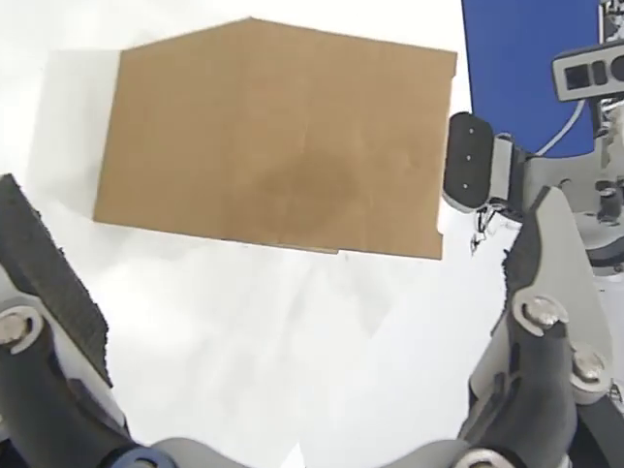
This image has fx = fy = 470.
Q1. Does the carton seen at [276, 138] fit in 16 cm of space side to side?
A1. Yes.

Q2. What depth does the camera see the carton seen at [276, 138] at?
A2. Around 16.4 cm.

